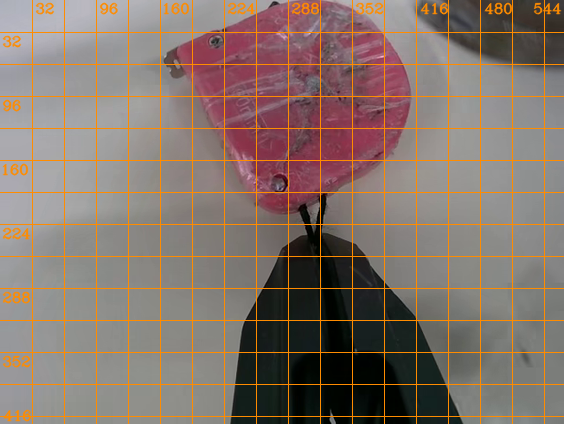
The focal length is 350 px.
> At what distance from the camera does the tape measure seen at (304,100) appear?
roughly 0.096 m
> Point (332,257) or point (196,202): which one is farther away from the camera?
point (196,202)
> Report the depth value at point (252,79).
roughly 0.097 m
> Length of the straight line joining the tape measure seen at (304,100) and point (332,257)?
roughly 0.044 m
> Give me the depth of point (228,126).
roughly 0.094 m
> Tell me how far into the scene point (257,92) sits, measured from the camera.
roughly 0.096 m
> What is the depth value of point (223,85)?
roughly 0.097 m
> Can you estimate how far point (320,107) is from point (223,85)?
roughly 0.028 m
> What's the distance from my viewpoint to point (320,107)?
roughly 0.096 m
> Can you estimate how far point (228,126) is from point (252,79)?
roughly 0.016 m
